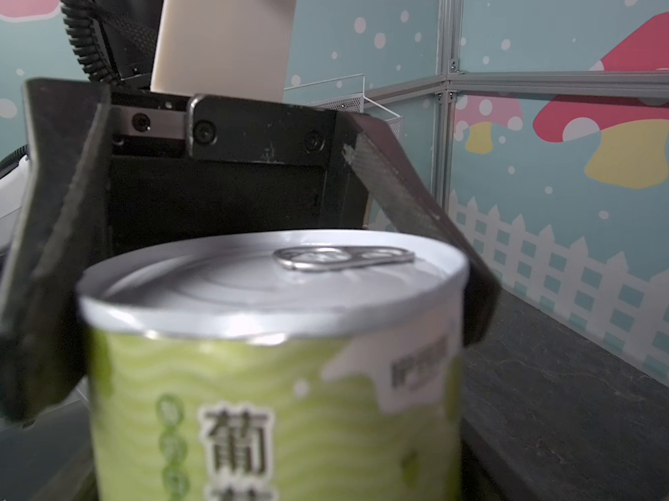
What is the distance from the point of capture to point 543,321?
748mm

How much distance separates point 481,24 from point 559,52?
0.174 meters

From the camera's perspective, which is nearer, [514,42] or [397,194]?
[397,194]

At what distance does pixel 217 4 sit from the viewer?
103mm

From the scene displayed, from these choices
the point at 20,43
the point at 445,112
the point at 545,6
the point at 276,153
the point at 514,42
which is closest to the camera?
the point at 276,153

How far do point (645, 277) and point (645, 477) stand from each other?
283mm

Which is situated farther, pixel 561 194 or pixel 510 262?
pixel 510 262

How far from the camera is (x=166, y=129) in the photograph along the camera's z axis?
0.320ft

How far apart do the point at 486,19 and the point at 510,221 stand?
40.2 cm

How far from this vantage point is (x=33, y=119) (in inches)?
2.55

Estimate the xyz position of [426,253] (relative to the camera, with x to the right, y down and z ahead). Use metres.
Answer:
(0.020, 0.000, 0.080)

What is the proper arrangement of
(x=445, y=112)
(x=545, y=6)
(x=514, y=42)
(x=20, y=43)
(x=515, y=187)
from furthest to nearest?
1. (x=445, y=112)
2. (x=515, y=187)
3. (x=514, y=42)
4. (x=545, y=6)
5. (x=20, y=43)

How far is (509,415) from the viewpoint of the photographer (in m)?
0.589

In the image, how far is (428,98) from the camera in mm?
825

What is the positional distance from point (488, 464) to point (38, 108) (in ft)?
0.392

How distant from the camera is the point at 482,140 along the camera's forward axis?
2.657 ft

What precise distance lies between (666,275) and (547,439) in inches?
12.15

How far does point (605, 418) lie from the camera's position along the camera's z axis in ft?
1.909

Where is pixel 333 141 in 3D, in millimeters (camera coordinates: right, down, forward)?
(-1, -38, 125)

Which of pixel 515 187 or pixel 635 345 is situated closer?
pixel 635 345

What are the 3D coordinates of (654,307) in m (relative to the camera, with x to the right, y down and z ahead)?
(0.514, 0.083, 0.638)

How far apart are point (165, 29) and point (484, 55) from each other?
803 millimetres

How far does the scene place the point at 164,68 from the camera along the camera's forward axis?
4.16 inches
